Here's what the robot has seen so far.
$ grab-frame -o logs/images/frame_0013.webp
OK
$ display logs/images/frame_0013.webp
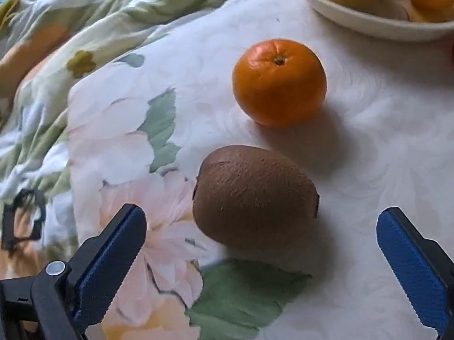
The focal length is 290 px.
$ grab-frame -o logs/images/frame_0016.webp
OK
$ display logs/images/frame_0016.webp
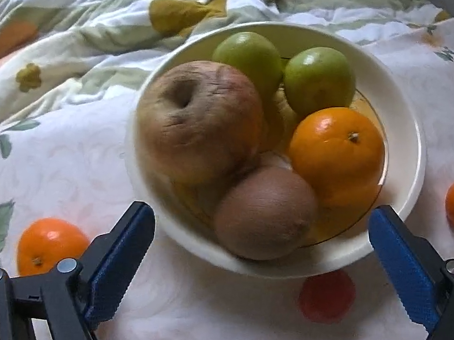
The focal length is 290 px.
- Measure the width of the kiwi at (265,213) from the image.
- 5.0 cm
